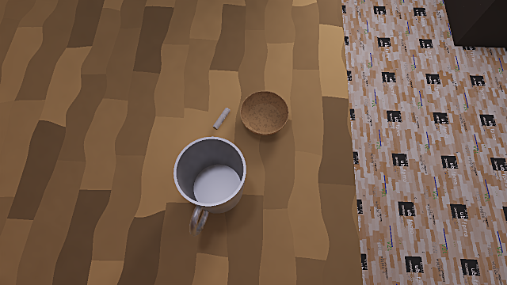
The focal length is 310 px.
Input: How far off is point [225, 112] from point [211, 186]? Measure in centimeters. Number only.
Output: 14
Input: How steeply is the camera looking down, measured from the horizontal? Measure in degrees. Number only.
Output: 68
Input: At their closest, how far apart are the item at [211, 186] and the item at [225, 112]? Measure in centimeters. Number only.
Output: 6
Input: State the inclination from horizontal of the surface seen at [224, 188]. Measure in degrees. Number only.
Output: 0
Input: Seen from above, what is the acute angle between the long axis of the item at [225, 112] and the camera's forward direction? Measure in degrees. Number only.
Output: 31
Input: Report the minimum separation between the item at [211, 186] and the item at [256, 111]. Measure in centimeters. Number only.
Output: 6
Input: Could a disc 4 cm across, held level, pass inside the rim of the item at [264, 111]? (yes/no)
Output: Yes.
